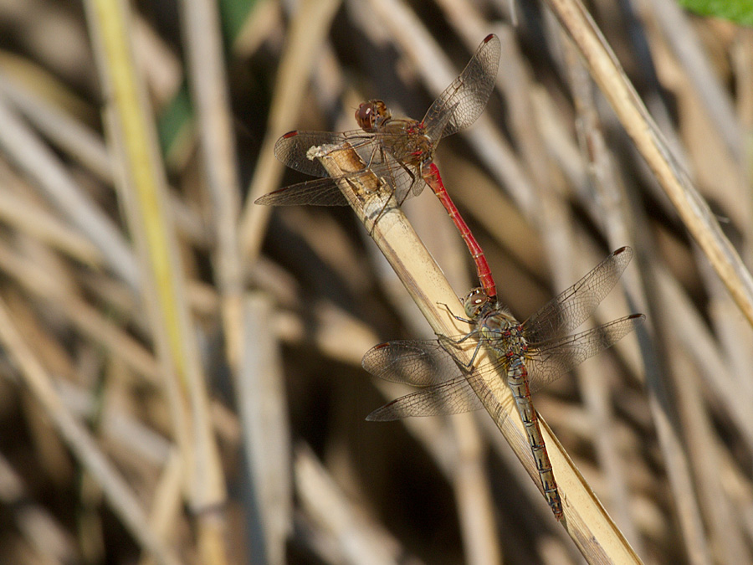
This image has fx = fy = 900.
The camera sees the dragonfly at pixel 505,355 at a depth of 14.4 cm.
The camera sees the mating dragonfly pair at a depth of 14.3 cm.
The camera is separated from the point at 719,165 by 17.6 cm.
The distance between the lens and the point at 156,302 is 15.5 cm.
